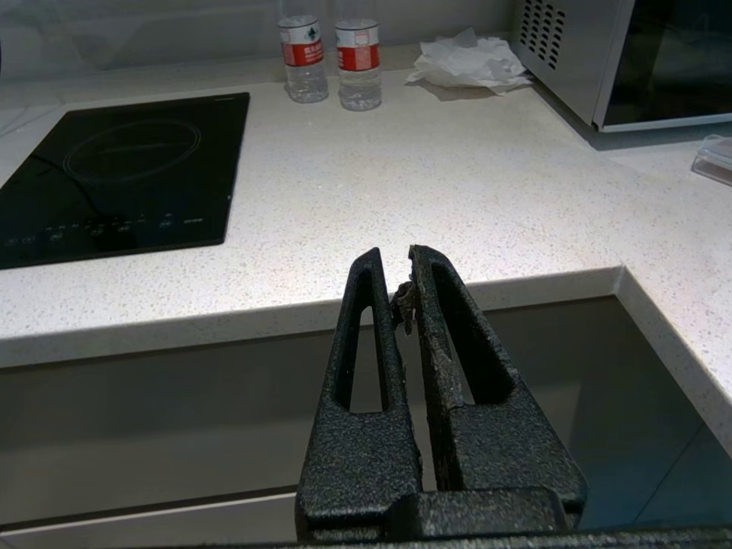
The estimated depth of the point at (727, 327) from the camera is 0.416 m.
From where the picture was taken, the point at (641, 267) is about 0.477 m away.
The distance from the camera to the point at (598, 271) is 0.482 m.
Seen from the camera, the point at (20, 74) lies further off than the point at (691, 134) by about 0.210 m.
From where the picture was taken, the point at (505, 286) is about 0.480 m away.
